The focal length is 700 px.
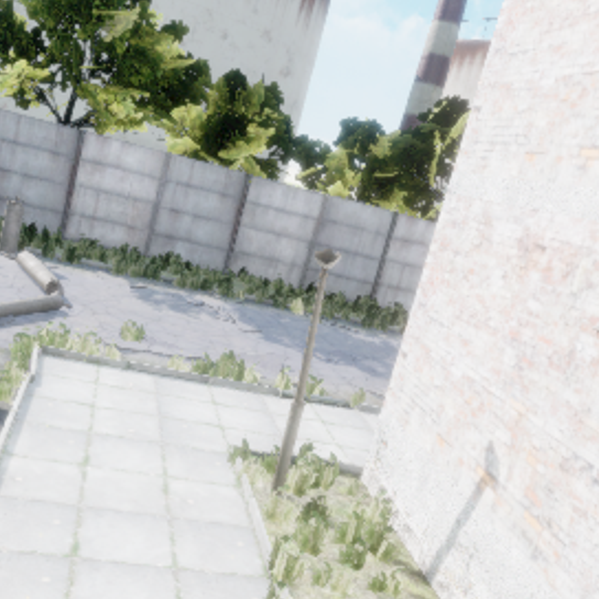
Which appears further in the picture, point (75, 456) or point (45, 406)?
point (45, 406)

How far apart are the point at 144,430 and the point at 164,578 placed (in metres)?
3.55

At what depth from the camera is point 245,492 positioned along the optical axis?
29.5ft

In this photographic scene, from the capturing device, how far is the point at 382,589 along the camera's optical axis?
7.68 meters

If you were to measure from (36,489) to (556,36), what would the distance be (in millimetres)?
7786

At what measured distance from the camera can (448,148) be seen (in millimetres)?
30695

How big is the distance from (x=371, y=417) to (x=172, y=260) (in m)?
12.8

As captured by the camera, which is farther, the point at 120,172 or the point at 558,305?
the point at 120,172

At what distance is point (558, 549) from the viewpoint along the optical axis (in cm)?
630

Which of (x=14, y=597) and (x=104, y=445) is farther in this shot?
(x=104, y=445)

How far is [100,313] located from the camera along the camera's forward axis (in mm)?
15867

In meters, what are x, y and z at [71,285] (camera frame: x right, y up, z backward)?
(-5.82, 0.37, -17.83)

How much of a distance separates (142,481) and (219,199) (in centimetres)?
1735

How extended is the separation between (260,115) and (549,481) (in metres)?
26.0

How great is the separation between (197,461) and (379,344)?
38.4 feet

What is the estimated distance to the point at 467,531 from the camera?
302 inches

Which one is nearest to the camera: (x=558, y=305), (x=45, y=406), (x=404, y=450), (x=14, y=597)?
(x=14, y=597)

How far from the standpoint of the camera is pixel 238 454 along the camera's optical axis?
9.86m

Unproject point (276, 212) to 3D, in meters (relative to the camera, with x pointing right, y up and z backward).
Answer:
(-0.86, 3.14, -25.44)

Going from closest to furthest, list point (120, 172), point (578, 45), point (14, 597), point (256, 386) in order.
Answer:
point (14, 597) → point (578, 45) → point (256, 386) → point (120, 172)

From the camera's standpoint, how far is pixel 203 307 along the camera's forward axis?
63.7 feet

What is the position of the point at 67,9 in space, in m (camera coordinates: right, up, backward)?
(-7.72, 9.60, -23.21)

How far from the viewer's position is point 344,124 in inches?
1194
